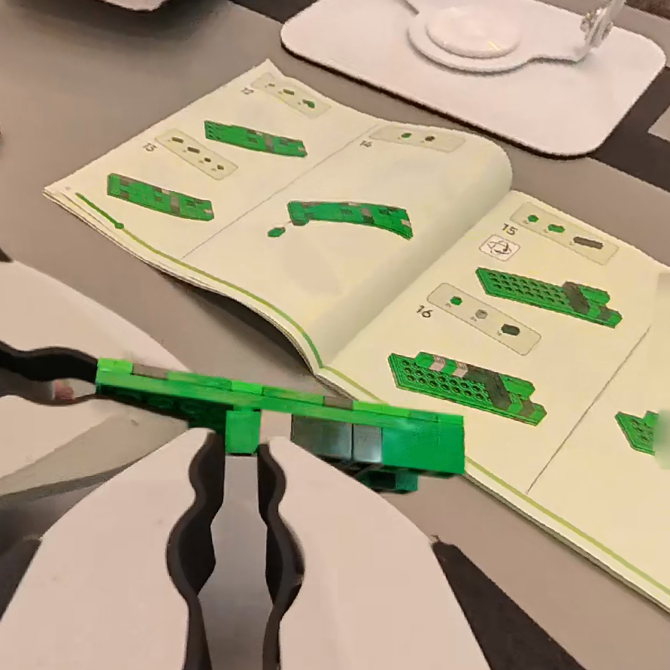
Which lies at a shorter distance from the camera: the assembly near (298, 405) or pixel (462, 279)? the assembly near (298, 405)
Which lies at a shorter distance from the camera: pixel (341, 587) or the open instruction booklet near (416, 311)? pixel (341, 587)
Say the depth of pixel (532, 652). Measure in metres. approx. 0.073 metres
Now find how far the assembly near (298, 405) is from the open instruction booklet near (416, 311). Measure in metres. approx. 0.170 metres
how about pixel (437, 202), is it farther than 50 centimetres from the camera no
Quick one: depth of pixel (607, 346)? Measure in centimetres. approx. 31.3 centimetres
